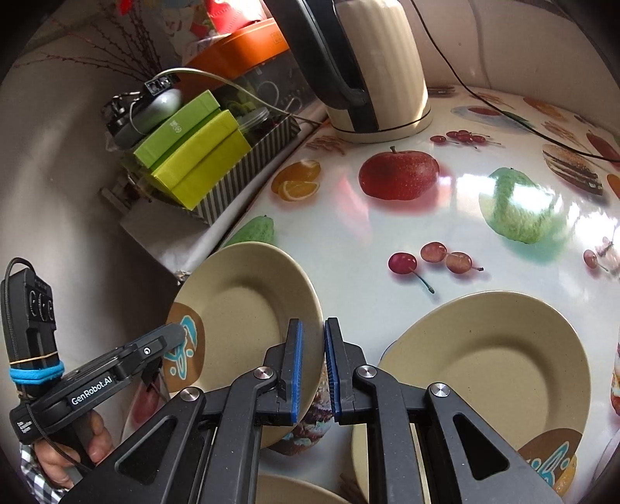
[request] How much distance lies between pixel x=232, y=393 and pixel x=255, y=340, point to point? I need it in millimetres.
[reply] It comes to 78 mm.
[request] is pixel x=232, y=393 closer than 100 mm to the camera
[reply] Yes.
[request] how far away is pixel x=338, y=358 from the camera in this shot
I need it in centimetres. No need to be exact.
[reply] Around 9 cm.
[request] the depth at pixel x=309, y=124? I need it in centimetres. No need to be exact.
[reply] Looks like 38 cm.
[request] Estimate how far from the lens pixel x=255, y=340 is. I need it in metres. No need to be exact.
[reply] About 0.14 m from the camera.
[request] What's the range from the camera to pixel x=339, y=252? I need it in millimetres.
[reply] It's about 190 mm away.
